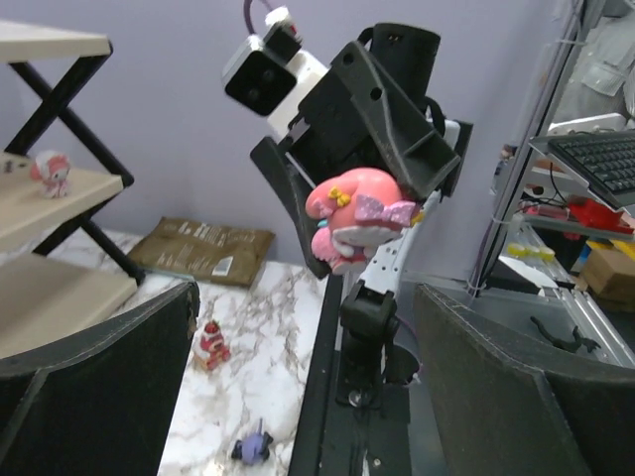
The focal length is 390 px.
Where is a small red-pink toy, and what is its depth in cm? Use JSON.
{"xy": [52, 166], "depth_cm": 51.7}
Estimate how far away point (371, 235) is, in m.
0.187
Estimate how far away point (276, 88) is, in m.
0.283
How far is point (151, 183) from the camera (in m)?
0.900
